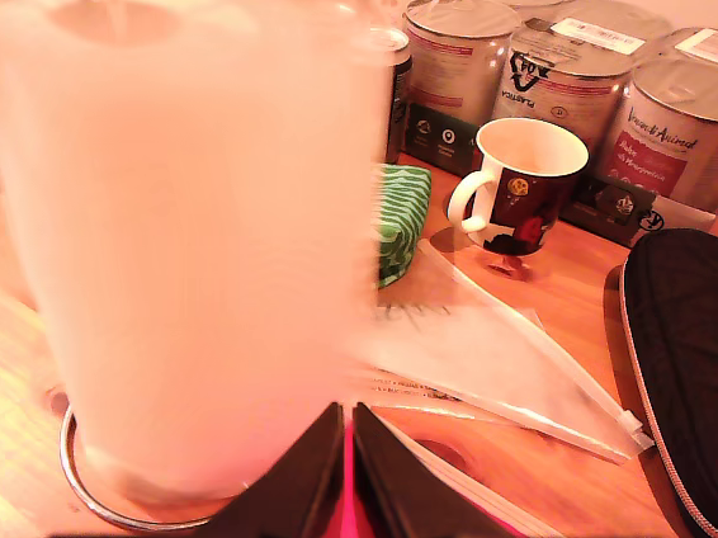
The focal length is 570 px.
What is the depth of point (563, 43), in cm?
46.8
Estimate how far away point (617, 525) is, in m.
0.30
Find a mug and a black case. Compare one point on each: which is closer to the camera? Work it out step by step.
Mug: pixel (505, 204), depth ≈ 42.6 cm
Black case: pixel (678, 278), depth ≈ 38.2 cm
Depths: 38.2 < 42.6
Answer: black case
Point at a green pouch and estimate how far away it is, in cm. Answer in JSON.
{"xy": [404, 189], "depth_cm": 45.6}
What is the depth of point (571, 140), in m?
0.44
